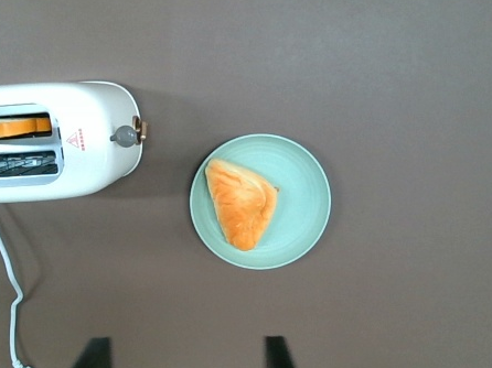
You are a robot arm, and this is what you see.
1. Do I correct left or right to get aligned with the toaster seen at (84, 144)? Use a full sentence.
To grasp the toaster seen at (84, 144), the jaws have to slide left.
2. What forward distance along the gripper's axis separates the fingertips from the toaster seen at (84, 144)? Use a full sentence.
Looking down the gripper's axis, the fingertips are behind the toaster seen at (84, 144) by 32 centimeters.
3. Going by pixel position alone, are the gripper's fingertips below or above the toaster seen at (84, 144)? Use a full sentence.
In the image, the gripper's fingertips are below the toaster seen at (84, 144).
